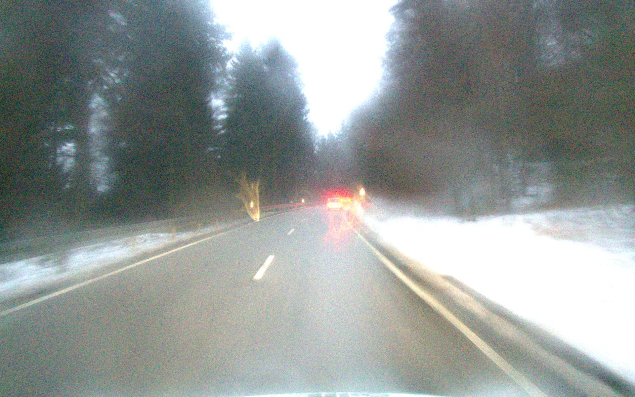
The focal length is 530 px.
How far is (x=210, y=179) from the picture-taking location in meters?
43.3

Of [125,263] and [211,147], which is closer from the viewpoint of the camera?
[125,263]

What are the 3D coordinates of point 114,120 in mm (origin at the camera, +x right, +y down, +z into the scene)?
(-8627, -2938, 22092)

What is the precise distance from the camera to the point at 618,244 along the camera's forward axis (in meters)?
10.7

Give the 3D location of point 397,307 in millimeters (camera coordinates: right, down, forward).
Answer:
(1061, 1530, 7621)

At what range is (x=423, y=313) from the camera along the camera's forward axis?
7298 millimetres

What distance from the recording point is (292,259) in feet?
44.2

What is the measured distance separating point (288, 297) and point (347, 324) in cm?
204

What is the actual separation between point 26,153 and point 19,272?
8225mm

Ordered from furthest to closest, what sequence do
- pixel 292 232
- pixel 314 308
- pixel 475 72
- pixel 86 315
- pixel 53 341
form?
1. pixel 292 232
2. pixel 475 72
3. pixel 314 308
4. pixel 86 315
5. pixel 53 341

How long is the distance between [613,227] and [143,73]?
23.1 metres

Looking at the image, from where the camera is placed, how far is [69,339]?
5.74 meters

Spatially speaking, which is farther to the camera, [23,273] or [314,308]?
[23,273]

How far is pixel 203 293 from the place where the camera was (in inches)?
337

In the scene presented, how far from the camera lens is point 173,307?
24.5 ft

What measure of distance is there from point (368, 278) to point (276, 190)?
174ft

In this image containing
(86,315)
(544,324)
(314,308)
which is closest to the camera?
(544,324)

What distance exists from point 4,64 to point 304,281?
41.0ft

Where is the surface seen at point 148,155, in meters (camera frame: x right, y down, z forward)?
(-9.18, -2.02, 28.20)

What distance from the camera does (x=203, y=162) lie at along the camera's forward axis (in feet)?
130

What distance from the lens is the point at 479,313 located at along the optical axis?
741 centimetres

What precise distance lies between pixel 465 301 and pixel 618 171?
244 inches

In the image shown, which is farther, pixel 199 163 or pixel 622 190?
pixel 199 163
